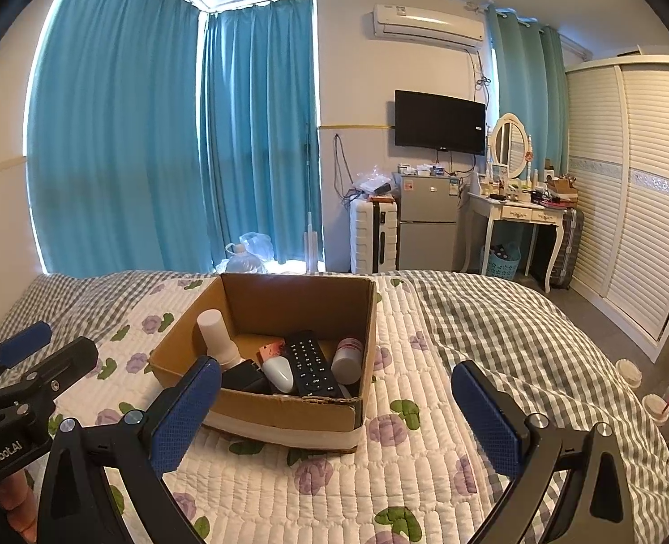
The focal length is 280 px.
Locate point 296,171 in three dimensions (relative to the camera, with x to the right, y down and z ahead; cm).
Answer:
(-29.9, -79.2, 206.8)

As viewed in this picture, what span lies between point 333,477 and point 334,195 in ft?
6.671

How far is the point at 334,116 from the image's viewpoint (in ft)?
6.114

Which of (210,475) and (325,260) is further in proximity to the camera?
(325,260)

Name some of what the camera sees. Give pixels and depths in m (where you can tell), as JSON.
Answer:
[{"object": "grey checked blanket", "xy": [517, 328], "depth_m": 0.367}, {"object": "wardrobe", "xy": [638, 193]}, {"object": "open cardboard box", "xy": [293, 415], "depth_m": 0.213}, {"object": "white bottle", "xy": [217, 337], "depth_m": 0.308}, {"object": "red label", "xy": [349, 345], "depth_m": 0.337}, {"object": "suitcase", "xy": [374, 236], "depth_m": 1.768}]

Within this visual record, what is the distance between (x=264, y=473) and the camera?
0.233 meters

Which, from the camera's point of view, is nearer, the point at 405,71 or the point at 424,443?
the point at 424,443

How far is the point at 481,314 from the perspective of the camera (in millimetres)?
416

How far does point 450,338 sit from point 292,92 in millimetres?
2121

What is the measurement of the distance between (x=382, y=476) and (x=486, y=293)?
0.407 m

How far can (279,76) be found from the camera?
5.740ft

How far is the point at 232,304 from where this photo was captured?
40.0cm

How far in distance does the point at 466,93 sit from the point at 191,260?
248.1 cm

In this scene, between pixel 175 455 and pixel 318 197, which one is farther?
pixel 318 197

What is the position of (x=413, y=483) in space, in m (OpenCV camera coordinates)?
(0.074, 0.199, 0.196)

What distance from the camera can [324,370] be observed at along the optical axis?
300 millimetres

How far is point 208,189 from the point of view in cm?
198.5

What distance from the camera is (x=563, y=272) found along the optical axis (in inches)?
68.04
